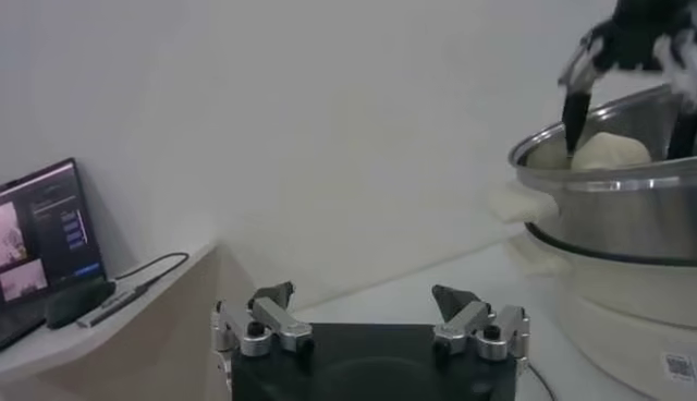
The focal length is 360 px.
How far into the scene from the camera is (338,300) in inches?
27.72

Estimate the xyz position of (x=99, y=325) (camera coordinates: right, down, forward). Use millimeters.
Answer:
(-301, 148, 426)

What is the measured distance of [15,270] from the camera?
71.5 cm

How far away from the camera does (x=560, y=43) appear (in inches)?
22.88

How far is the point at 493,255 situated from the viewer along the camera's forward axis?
631mm

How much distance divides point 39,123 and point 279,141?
49.3 centimetres

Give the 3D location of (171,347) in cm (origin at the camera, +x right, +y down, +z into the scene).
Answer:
(-39.6, 32.0, 78.7)

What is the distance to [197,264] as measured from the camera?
0.734m

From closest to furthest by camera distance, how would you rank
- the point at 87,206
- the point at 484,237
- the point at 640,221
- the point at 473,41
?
1. the point at 640,221
2. the point at 473,41
3. the point at 484,237
4. the point at 87,206

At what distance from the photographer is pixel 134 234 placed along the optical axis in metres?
0.736

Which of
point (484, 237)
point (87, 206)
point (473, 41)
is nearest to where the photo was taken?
point (473, 41)

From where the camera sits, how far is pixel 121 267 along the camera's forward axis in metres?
0.751

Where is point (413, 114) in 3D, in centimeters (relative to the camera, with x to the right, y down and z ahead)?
(11.1, -15.4, 63.2)

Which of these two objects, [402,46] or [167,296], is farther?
[167,296]

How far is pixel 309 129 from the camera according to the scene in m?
0.655

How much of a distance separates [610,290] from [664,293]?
0.037 meters

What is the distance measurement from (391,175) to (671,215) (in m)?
0.458

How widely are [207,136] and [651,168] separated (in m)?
0.655

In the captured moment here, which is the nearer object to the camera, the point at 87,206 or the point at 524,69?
the point at 524,69

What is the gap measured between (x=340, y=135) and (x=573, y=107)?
39.1 cm

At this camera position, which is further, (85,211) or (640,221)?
(85,211)

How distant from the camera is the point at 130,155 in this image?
70.1cm

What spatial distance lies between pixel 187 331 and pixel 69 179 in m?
0.393
